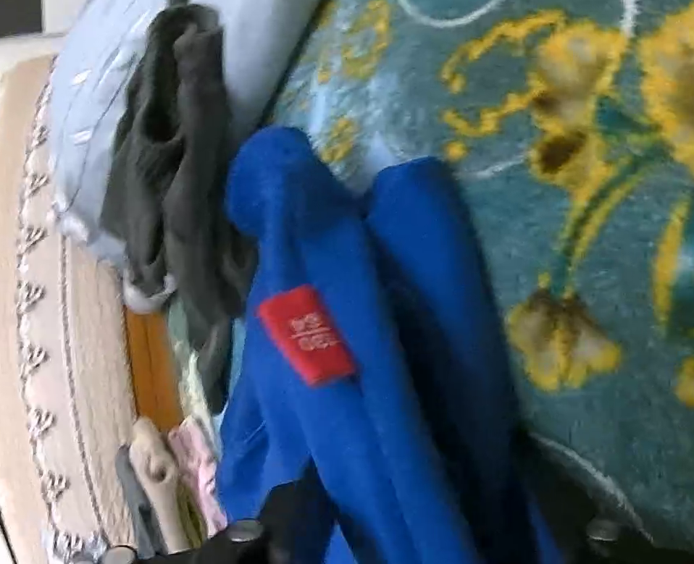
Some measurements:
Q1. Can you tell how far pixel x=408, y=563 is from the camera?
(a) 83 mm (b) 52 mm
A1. (a)

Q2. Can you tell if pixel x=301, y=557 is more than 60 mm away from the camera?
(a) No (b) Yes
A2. (b)

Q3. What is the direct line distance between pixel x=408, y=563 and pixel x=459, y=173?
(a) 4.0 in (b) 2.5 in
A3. (a)

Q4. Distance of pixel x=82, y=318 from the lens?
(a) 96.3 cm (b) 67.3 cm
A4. (a)

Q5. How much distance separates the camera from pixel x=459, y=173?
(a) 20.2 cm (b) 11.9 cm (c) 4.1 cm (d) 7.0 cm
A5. (b)

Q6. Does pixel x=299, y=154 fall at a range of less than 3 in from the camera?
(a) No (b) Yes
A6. (a)

